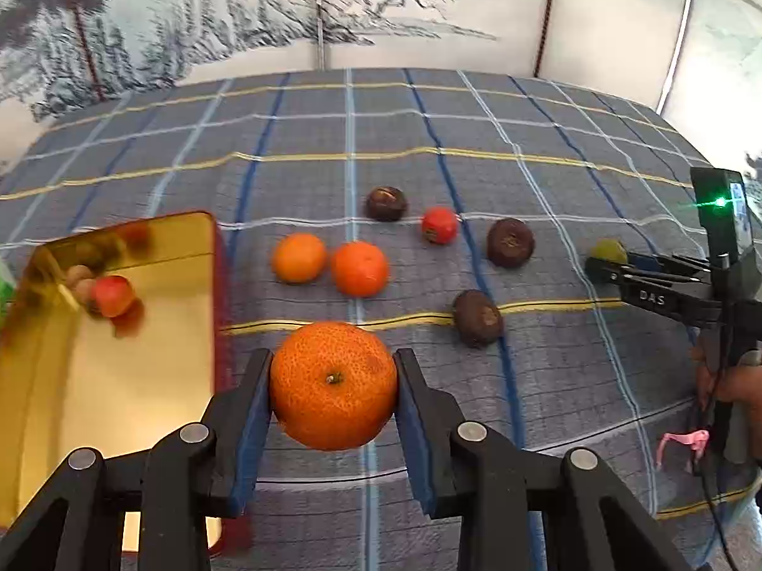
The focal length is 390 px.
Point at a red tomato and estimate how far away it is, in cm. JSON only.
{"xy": [440, 225], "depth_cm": 30.3}
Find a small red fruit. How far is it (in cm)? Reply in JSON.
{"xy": [113, 295], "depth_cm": 25.7}
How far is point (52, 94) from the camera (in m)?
0.637
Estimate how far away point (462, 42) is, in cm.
68.8
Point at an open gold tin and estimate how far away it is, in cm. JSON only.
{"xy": [87, 400], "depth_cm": 22.1}
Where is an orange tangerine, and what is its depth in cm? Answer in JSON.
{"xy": [334, 385], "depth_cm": 9.7}
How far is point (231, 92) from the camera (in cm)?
57.0
